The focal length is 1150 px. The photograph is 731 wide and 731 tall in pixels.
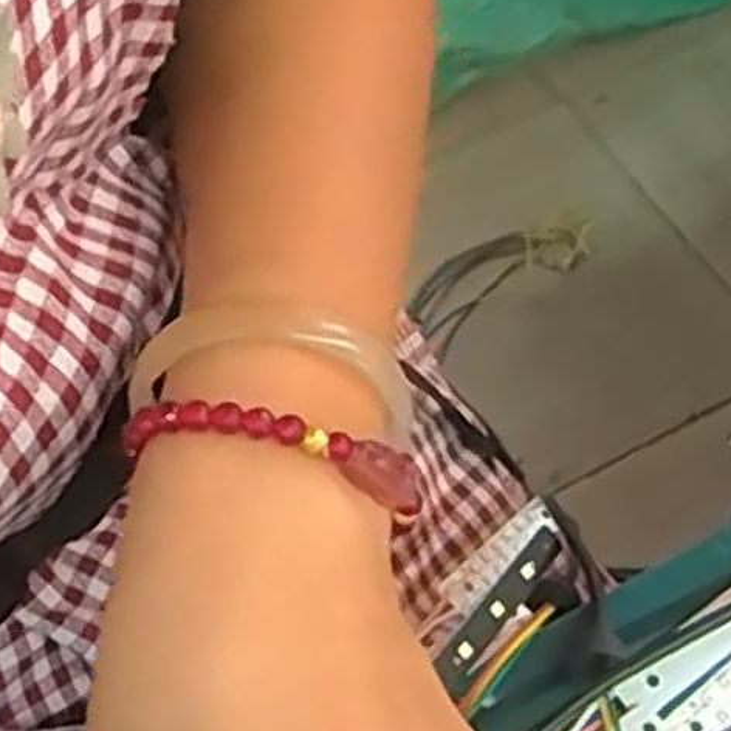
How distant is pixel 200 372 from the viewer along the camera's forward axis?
0.226 metres

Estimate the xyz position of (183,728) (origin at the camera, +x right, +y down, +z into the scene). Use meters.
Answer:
(-0.033, 0.065, 0.197)

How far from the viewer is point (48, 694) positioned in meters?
0.333

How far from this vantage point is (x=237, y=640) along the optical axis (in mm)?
201

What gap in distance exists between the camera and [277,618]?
0.204m

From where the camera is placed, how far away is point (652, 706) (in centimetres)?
27.9

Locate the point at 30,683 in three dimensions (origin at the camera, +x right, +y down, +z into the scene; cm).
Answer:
(-10.1, 9.6, 33.0)

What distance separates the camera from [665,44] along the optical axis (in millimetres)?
1374

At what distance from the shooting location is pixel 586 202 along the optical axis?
1288 mm

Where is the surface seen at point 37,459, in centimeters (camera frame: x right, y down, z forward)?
(-7.2, 2.1, 24.5)

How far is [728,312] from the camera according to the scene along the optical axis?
1.175 meters

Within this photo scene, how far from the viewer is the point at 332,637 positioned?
8.18 inches
